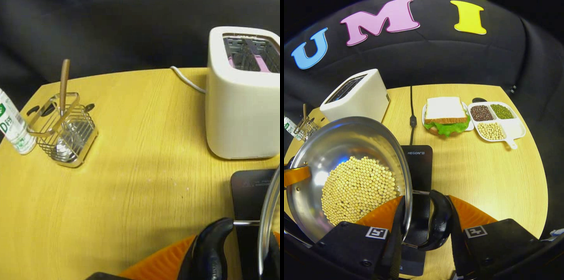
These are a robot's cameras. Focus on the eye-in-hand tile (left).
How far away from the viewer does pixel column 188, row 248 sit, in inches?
4.3 inches

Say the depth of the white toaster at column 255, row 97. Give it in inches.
7.0 inches

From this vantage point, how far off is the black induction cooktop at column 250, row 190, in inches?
7.6 inches

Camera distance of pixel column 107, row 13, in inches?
19.5 inches

